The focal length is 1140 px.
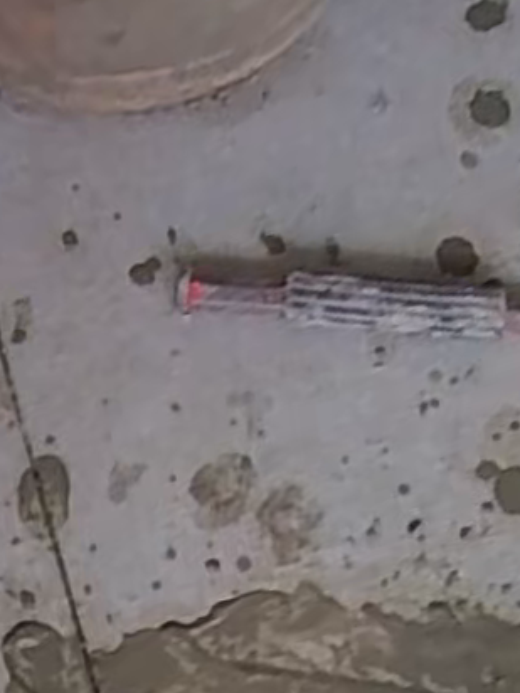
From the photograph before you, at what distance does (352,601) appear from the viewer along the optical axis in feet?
1.380

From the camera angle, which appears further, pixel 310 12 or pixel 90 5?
pixel 310 12

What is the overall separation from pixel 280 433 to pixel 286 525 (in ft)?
0.122

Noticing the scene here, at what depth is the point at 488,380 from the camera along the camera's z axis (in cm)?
45.4

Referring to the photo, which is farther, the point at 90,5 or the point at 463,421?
the point at 463,421

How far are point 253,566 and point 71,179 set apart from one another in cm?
18.1

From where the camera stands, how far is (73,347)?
0.462m

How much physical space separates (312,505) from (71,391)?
4.17 inches

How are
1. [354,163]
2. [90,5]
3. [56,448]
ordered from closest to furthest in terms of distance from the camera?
[90,5] → [56,448] → [354,163]

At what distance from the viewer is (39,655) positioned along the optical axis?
16.18 inches

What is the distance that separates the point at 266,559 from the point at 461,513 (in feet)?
0.250

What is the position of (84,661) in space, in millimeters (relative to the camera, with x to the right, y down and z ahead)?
(-65, 117, 412)

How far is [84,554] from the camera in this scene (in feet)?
1.403

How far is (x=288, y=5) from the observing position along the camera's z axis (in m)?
0.463

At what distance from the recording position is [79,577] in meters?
0.424

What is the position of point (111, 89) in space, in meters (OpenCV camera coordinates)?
(-0.059, -0.100, 0.469)

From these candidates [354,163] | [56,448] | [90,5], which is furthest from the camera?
[354,163]

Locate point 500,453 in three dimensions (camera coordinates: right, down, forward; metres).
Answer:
(0.093, 0.042, 0.443)

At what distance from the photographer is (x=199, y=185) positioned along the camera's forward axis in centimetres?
49.0

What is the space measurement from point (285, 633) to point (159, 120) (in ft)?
0.732

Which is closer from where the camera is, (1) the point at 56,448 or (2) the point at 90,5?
(2) the point at 90,5

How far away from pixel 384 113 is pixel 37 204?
14.9 centimetres

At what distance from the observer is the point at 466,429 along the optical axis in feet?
1.468
